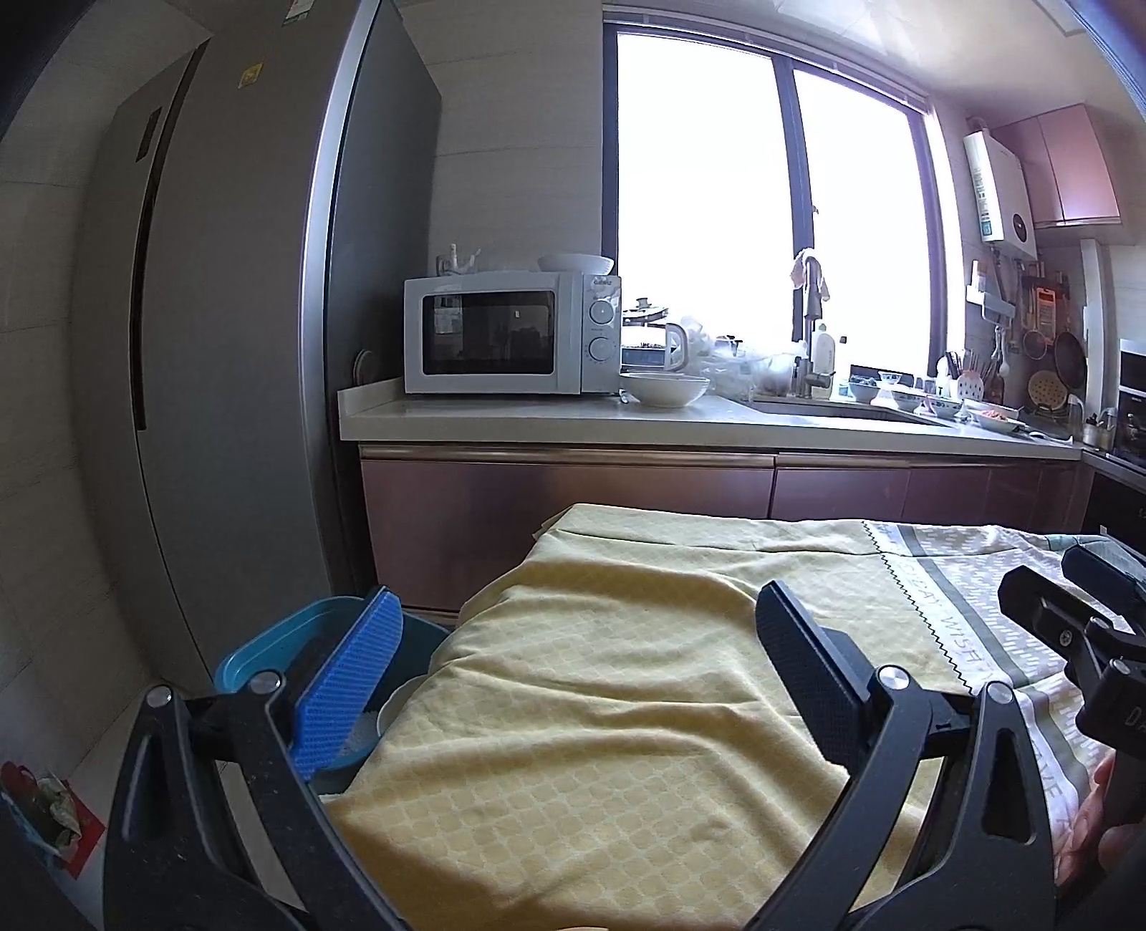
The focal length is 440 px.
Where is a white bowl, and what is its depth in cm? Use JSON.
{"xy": [658, 389], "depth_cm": 81.8}
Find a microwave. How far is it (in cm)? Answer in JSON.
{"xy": [487, 331], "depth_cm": 84.0}
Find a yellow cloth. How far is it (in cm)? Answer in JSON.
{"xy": [602, 754], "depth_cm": 18.9}
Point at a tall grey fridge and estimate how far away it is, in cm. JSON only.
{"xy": [256, 215], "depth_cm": 48.9}
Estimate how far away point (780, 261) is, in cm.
125.0
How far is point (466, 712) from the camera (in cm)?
21.4
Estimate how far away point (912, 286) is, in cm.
127.0
